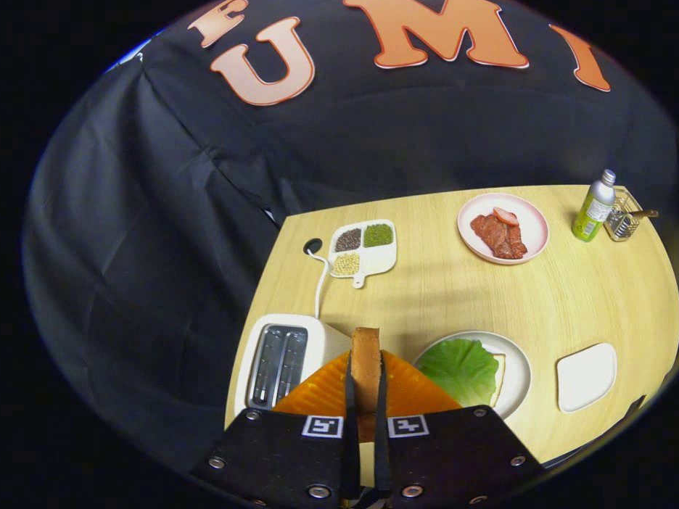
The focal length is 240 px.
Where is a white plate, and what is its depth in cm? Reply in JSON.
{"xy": [518, 375], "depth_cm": 26.4}
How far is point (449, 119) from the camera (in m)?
0.483
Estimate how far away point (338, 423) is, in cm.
6.3
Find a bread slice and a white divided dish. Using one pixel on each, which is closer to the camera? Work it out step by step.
Bread slice: pixel (367, 367), depth ≈ 10.9 cm
White divided dish: pixel (364, 250), depth ≈ 53.6 cm
Depths: 10.9 < 53.6
Closer: bread slice
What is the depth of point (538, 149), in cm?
46.2
